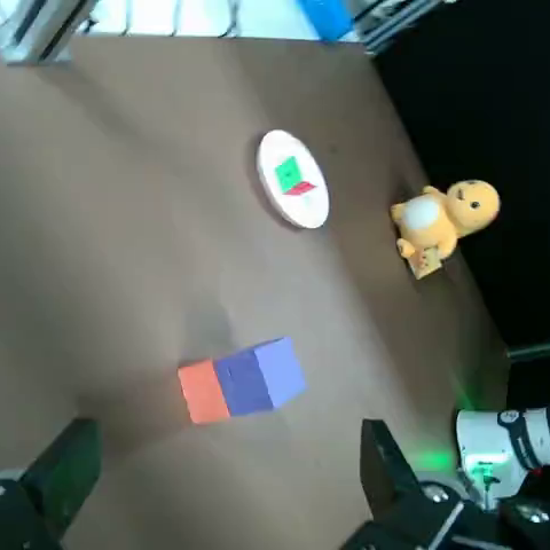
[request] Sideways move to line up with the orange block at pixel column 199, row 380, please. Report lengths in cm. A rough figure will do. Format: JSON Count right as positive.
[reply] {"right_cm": -6}
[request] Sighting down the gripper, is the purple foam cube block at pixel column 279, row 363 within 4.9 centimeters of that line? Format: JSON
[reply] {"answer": false}
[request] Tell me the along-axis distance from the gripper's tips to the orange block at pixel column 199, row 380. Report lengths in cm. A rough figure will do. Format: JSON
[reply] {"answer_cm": 31}
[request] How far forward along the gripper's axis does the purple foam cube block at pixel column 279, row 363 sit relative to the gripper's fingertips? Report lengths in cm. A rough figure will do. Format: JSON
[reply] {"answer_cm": 28}
